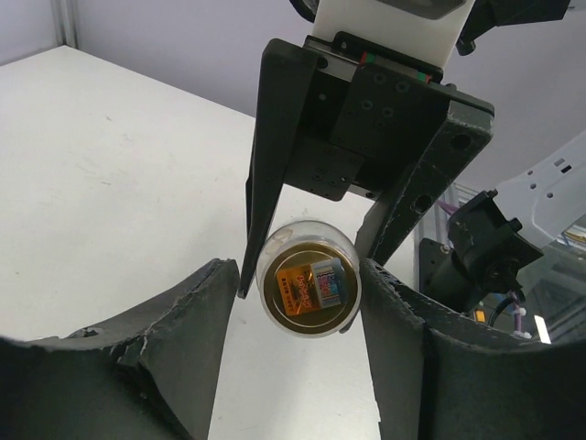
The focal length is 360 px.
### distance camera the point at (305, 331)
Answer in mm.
142

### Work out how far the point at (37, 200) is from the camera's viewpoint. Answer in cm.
40.1

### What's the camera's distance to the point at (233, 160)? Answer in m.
0.553

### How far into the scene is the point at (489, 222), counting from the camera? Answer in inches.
14.6

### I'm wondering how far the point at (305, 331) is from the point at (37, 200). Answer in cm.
39.8

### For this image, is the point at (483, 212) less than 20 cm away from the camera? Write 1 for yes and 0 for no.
0

